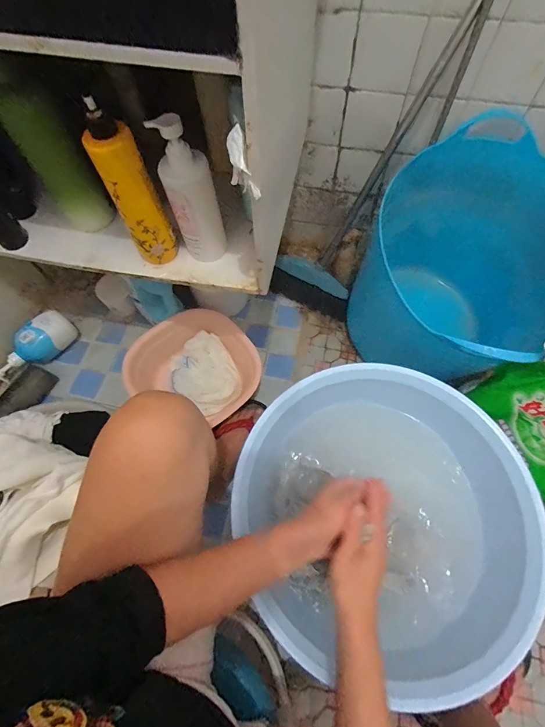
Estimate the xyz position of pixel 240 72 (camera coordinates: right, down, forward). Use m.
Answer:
(-0.026, -0.235, 0.272)

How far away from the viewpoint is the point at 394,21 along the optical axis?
0.570 meters

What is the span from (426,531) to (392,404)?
0.197 meters

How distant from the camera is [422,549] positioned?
500 mm

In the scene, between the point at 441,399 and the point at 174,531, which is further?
the point at 441,399

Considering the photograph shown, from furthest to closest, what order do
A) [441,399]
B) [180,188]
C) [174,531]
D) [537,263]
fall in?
[537,263]
[441,399]
[180,188]
[174,531]

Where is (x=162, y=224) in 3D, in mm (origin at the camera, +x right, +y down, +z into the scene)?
(-163, -205, 499)

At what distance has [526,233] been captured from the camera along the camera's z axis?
0.705 meters

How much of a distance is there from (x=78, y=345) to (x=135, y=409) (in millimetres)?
666

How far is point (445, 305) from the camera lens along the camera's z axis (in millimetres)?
836

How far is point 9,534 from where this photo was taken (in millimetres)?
456

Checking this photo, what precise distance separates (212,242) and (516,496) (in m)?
0.572

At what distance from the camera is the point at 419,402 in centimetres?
53.6

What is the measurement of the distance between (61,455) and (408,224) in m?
0.864

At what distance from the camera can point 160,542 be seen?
0.336 metres

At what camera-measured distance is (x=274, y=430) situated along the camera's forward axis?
19.94 inches

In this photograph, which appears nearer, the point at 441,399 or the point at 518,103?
the point at 441,399

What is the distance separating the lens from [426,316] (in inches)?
33.85

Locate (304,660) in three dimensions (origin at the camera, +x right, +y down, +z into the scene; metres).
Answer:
(0.035, 0.325, 0.369)

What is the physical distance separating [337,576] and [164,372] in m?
0.604

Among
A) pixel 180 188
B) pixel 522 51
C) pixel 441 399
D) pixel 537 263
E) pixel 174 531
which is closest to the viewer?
pixel 174 531

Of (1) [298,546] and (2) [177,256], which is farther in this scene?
(2) [177,256]

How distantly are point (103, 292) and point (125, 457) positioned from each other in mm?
664
